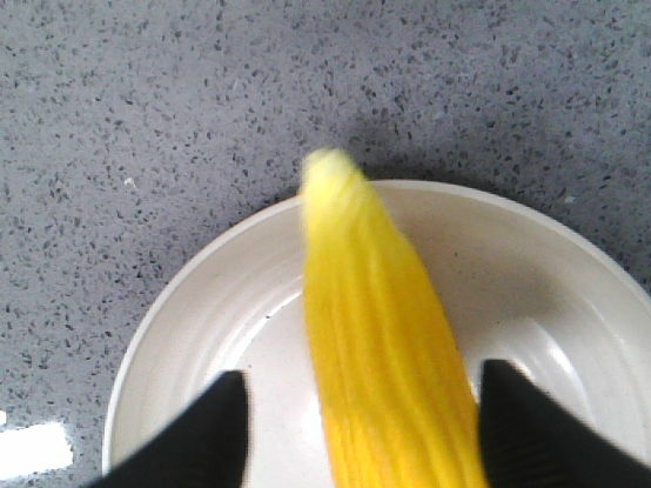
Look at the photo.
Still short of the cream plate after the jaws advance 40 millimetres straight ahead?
Yes
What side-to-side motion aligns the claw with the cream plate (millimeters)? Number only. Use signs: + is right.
56
